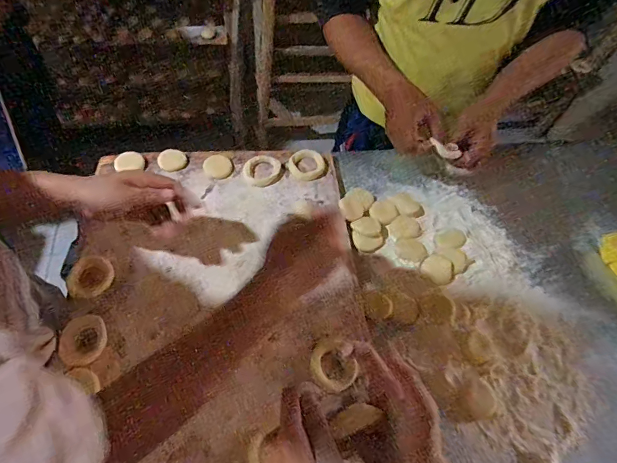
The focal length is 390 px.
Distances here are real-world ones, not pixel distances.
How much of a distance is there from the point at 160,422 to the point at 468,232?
0.558 meters

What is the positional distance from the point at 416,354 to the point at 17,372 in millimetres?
482

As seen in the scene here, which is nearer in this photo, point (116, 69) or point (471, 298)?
point (471, 298)

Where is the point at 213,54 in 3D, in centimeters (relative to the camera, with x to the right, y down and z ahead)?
(-39.6, -72.9, 155.6)

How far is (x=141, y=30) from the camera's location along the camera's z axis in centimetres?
144.5

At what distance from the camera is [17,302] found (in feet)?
1.454

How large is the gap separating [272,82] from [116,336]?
4.423 feet

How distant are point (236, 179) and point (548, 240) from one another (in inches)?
21.34

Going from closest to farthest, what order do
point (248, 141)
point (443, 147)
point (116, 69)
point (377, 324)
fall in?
point (377, 324) < point (443, 147) < point (116, 69) < point (248, 141)

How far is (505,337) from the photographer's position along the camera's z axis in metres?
0.611

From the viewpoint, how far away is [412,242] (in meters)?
0.682

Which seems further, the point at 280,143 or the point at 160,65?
the point at 280,143

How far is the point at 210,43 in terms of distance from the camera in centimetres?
149.0

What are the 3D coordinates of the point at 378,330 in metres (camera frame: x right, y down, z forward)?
(0.099, 0.142, 0.595)

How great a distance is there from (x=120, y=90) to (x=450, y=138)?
1440 mm

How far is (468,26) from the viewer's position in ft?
2.328

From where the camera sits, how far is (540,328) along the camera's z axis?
63.6 cm

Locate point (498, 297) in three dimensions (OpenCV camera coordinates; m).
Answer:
(0.281, 0.098, 0.638)

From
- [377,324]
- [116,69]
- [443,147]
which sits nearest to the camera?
[377,324]

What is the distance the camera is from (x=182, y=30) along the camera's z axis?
146.6 centimetres

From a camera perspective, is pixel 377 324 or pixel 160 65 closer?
pixel 377 324

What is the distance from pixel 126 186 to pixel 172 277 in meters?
0.158

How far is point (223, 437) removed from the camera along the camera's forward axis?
0.477 m
